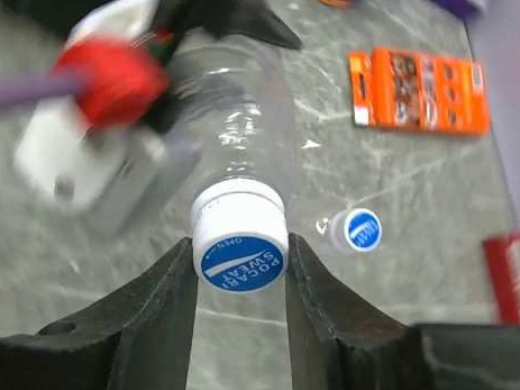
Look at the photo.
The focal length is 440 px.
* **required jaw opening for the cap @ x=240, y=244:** 0.03m
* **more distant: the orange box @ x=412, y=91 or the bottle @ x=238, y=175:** The orange box
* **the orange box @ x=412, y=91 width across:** 0.11m
